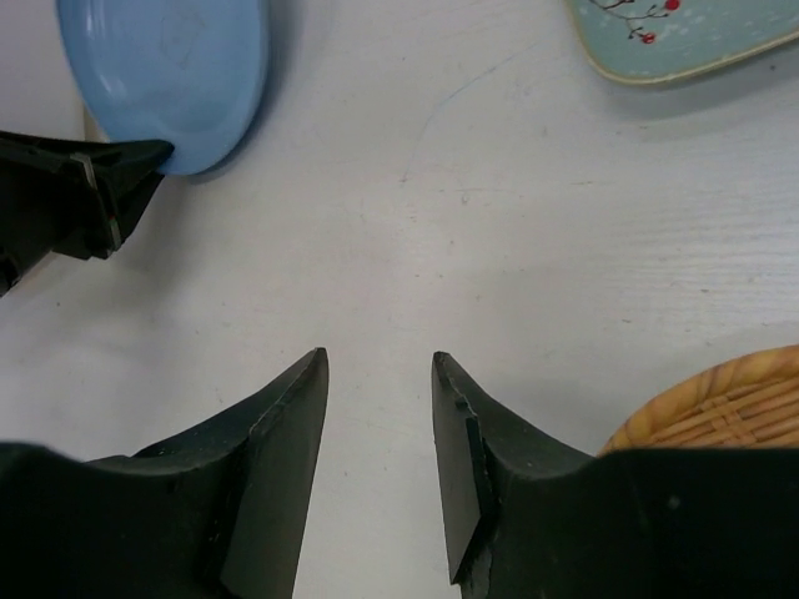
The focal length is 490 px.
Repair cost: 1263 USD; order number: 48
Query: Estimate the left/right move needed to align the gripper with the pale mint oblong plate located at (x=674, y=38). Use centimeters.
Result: 10.6 cm to the right, roughly.
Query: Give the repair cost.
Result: The repair cost is 1263 USD.
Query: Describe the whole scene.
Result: Two dark gripper jaws reach in from the bottom over a scuffed white surface. A blue, rounded dish is at the top left with another dark, jaw-like part touching it, and a pale green dish with a red berry design is at the top right. Part of a woven wicker item shows at the lower right.
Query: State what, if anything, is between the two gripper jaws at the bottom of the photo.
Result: Nothing is held between the two jaws at the bottom; they are open.
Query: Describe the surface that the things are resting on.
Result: It is a white, flat surface with some scuffs and scratch marks.
